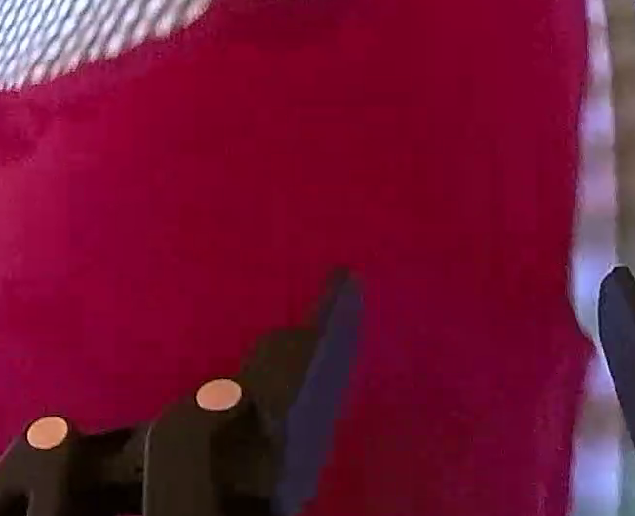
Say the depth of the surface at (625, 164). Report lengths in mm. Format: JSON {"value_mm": 177}
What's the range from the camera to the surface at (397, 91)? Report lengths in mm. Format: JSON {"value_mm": 223}
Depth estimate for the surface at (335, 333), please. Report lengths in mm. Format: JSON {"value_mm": 109}
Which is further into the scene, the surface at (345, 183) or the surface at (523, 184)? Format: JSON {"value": "surface at (345, 183)"}
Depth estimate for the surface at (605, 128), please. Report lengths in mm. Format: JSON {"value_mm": 187}
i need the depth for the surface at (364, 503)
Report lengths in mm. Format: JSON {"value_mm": 176}
